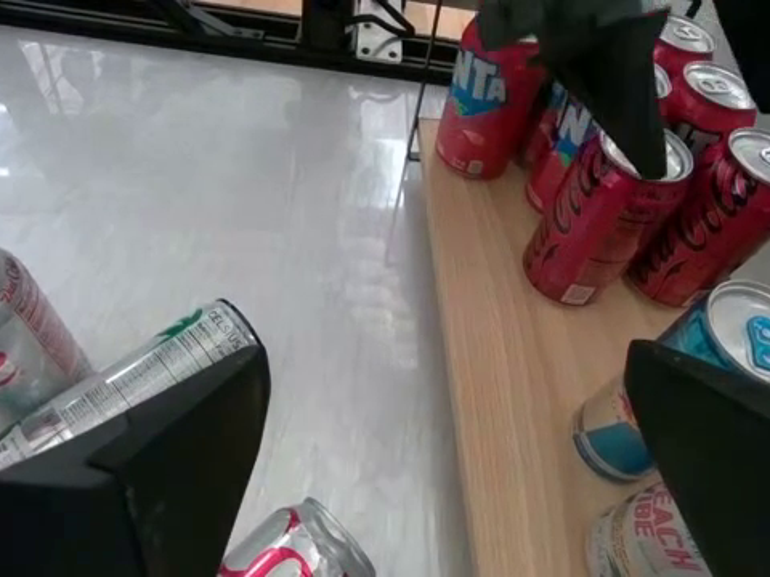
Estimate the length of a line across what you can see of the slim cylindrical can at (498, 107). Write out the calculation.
Actual span ≈ 6.2 cm
Edge pixels: (450, 91), (528, 117)
Span in pixels = √((528 − 450)² + (117 − 91)²) = 82 px
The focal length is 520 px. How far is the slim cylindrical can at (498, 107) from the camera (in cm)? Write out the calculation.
Depth = focal length × actual span / span in pixels = 520 × 6.2 / 82 = 39.3 cm
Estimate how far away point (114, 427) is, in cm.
6.7
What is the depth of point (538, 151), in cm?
41.7
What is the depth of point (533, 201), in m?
0.417
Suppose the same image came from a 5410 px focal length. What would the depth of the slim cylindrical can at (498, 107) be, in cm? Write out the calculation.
Depth = focal length × actual span / span in pixels = 5410 × 6.2 / 82 = 409.0 cm
